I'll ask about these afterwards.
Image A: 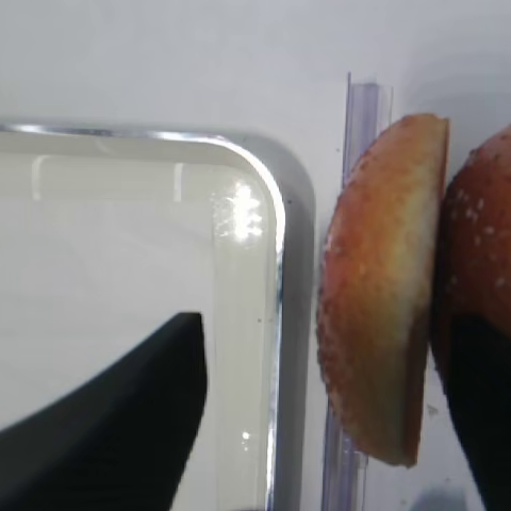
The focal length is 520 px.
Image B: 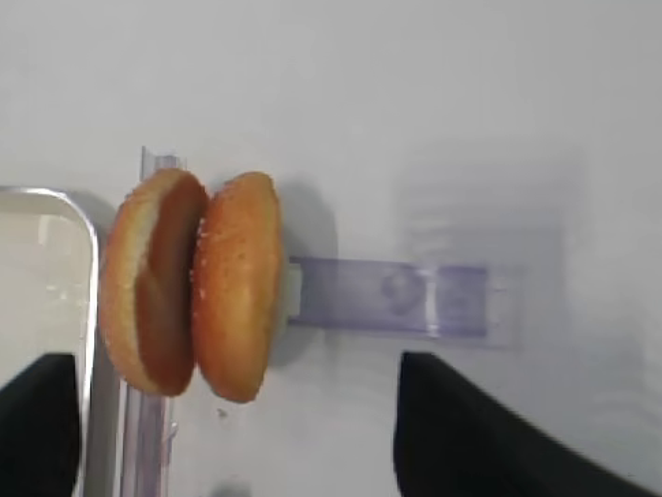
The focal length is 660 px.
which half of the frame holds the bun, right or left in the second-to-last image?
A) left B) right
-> B) right
